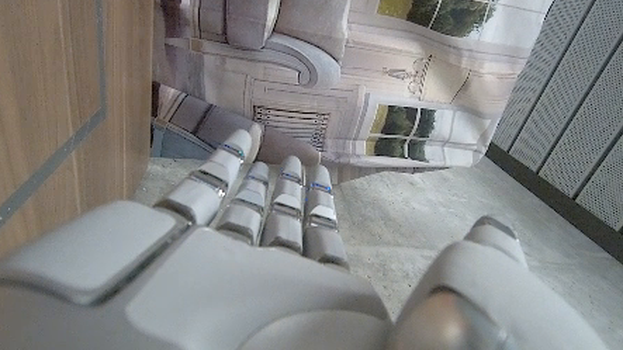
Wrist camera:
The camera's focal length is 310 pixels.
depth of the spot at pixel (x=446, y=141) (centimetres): 91
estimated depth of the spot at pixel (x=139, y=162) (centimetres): 72
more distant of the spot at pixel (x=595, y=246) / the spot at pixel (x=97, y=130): spot at pixel (x=595, y=246)
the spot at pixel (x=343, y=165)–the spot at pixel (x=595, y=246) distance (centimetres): 109
